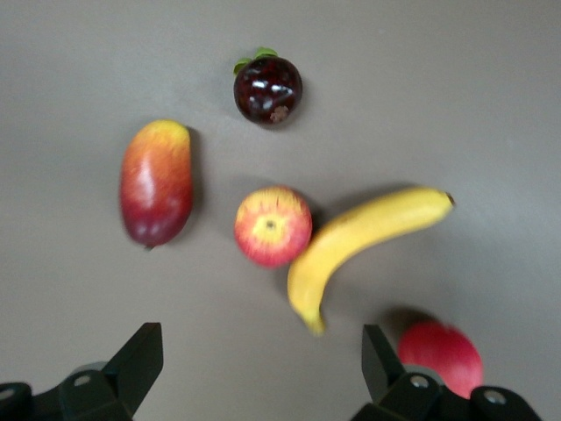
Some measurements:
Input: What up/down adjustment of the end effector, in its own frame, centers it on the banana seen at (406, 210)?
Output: Up: 5.2 centimeters.
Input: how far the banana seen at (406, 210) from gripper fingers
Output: 19.8 centimeters.
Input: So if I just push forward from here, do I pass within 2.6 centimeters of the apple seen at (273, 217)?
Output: No.
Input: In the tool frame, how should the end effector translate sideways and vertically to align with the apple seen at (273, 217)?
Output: Right: 0.2 centimeters and up: 4.9 centimeters.
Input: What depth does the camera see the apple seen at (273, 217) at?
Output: 28.9 centimeters.
